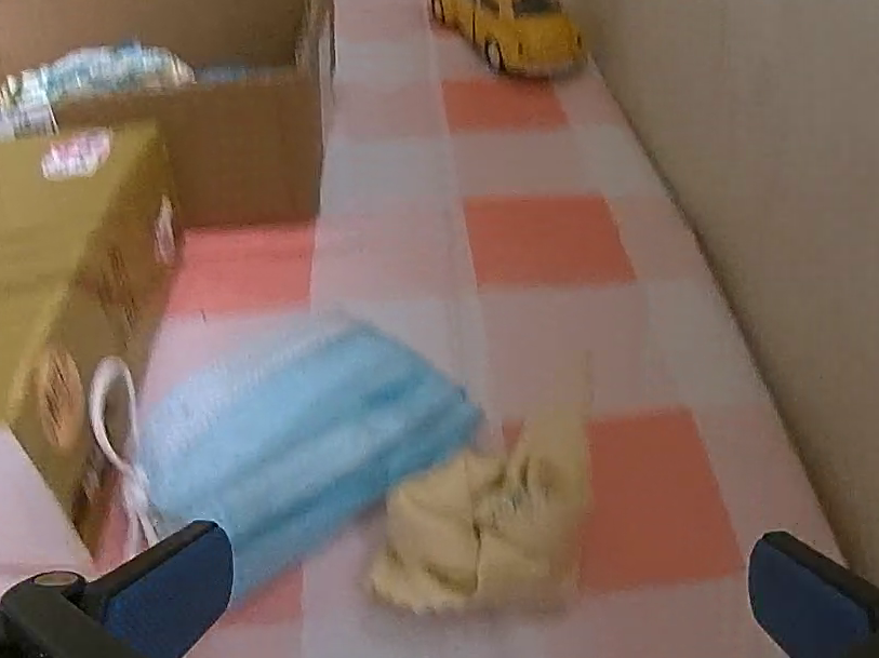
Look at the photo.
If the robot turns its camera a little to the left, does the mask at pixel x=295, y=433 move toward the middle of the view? yes
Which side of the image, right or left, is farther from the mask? right
